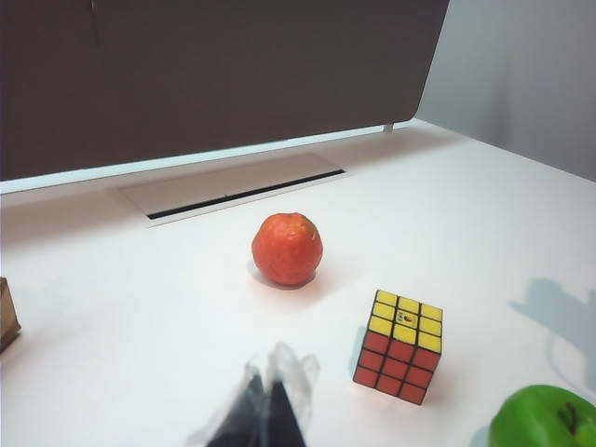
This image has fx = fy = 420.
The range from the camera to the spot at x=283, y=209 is 0.597 metres.
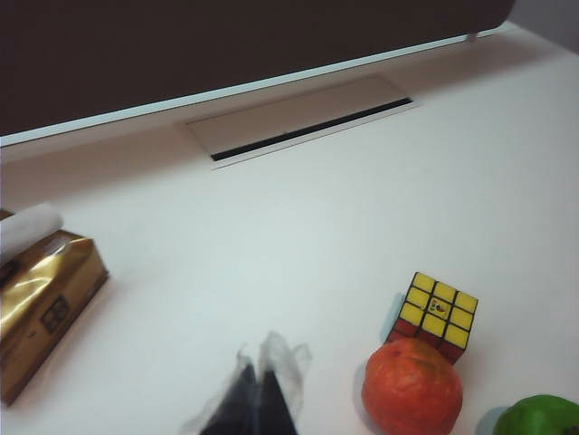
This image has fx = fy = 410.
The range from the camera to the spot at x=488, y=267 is 0.465 metres.
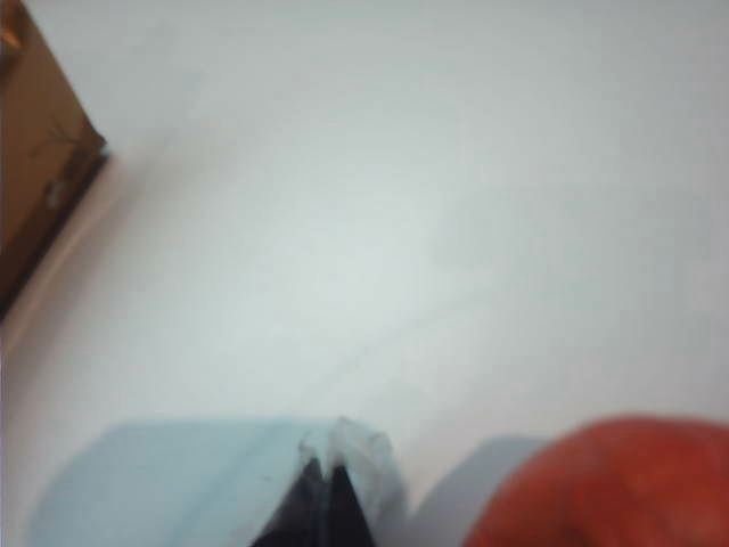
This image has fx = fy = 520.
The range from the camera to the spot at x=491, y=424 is 0.132 metres.
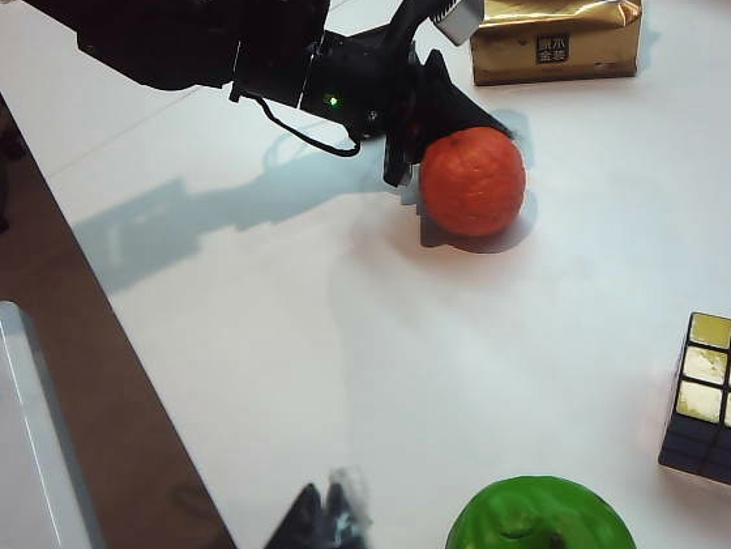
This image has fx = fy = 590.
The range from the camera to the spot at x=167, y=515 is 1.251 metres.
